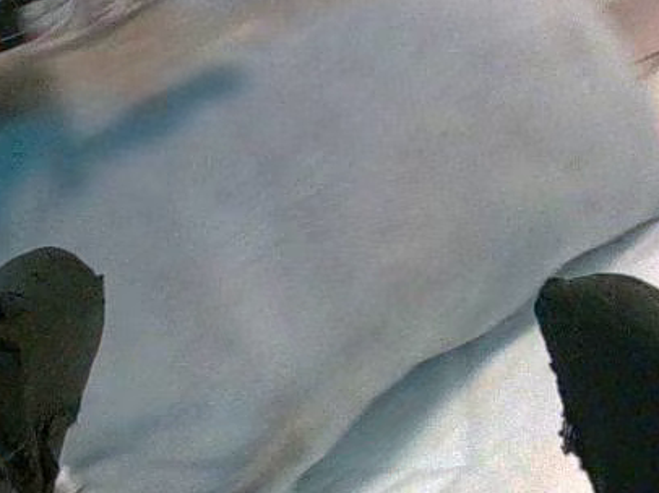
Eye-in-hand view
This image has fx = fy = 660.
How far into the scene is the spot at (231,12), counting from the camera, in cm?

Somewhere near 28.7 centimetres.

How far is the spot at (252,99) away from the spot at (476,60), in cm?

Close to 12.2 centimetres.

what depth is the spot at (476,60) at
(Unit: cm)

The camera is 32.9 centimetres from the spot at (476,60).

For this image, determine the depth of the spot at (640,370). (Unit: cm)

The camera is 8.3 centimetres from the spot at (640,370).

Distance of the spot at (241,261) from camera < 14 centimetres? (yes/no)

No.

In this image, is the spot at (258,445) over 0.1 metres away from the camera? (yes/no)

Yes.

